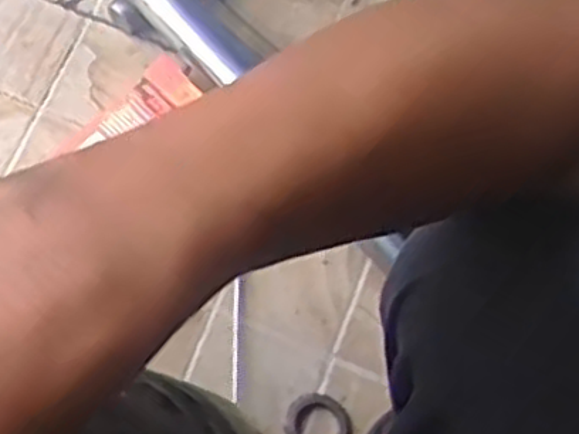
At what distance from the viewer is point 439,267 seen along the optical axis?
1.149 ft

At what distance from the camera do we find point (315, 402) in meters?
0.73

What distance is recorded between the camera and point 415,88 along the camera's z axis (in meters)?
0.27

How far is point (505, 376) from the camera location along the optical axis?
1.153 ft

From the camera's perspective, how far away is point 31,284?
19.2 centimetres

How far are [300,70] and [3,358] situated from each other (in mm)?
125

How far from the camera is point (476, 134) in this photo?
291 millimetres

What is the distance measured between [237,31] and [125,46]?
0.330 ft

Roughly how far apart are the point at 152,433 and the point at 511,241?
262 millimetres

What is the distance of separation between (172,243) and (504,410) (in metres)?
0.20

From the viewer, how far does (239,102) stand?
0.25 meters

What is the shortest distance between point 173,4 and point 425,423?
486 mm

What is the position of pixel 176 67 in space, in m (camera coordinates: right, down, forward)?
(-0.095, -0.125, 0.762)

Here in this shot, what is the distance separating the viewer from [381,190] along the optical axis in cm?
28.5

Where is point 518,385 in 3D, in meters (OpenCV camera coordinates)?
(0.082, 0.061, 0.350)

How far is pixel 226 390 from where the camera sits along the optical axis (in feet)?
2.34

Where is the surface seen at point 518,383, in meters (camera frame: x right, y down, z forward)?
(0.082, 0.060, 0.350)

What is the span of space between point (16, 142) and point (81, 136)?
5.6 centimetres
